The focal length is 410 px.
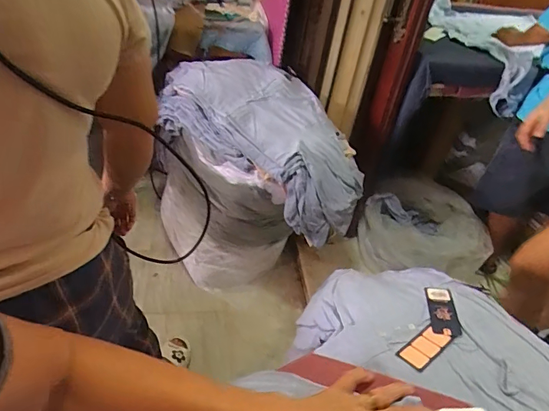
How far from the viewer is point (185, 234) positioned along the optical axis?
5.144 feet

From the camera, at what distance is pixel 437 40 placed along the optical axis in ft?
5.079

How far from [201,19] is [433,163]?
1.218 m

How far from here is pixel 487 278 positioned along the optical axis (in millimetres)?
1786

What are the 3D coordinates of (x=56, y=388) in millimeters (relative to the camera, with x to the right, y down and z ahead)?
(-180, 152, 337)

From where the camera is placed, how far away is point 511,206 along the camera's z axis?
1.652 metres

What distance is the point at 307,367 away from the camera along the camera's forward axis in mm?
475

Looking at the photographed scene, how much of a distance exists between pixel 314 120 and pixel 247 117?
8.74 inches

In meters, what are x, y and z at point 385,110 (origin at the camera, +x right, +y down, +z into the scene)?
(0.411, -0.352, 1.510)

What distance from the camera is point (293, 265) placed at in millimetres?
1667

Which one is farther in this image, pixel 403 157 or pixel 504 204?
pixel 403 157

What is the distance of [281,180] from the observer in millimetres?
1220

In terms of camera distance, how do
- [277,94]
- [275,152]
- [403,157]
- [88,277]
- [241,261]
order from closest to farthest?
[88,277] < [275,152] < [277,94] < [241,261] < [403,157]

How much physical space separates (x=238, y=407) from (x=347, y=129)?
132.9cm

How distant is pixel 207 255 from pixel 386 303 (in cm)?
92.8

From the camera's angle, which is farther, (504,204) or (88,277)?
(504,204)

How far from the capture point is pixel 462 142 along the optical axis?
71.94 inches

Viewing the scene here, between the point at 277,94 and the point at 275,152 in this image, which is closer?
the point at 275,152

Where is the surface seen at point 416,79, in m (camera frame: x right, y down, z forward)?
(0.481, -0.431, 1.384)

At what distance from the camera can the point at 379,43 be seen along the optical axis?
1.394m

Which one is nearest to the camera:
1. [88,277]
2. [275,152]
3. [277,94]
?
[88,277]

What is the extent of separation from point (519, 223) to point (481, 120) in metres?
0.449

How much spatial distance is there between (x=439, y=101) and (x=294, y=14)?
0.686 meters
